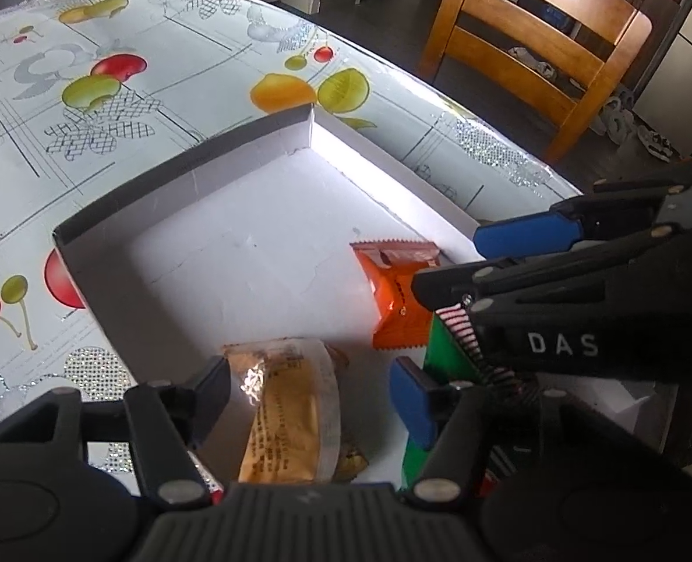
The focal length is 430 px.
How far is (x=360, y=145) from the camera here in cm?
27.2

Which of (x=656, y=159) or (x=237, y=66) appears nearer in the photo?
(x=237, y=66)

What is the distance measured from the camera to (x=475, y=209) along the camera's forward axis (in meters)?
0.30

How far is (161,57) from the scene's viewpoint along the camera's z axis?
0.34 meters

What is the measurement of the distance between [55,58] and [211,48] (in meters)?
0.17

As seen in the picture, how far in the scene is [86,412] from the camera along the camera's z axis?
0.08m

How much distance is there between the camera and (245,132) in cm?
25.6

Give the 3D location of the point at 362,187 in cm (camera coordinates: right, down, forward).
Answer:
(1.2, -6.4, 29.1)

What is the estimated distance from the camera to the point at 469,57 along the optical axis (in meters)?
0.84

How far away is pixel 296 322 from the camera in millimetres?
228

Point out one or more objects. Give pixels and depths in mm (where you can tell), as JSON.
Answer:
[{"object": "green packet", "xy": [438, 349]}, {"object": "tan packet", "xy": [292, 407], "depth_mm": 158}, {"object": "fruit-print tablecloth", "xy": [25, 152], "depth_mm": 250}]

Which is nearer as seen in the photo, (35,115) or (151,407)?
(151,407)

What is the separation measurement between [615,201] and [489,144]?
0.18 meters

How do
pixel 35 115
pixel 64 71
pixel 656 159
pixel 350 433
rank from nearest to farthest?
1. pixel 350 433
2. pixel 35 115
3. pixel 64 71
4. pixel 656 159

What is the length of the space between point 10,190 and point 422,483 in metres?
0.31

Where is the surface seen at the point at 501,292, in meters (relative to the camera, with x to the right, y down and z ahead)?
(0.048, 0.004, 0.127)

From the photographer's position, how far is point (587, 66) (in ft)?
2.28

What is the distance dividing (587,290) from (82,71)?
42.1 cm
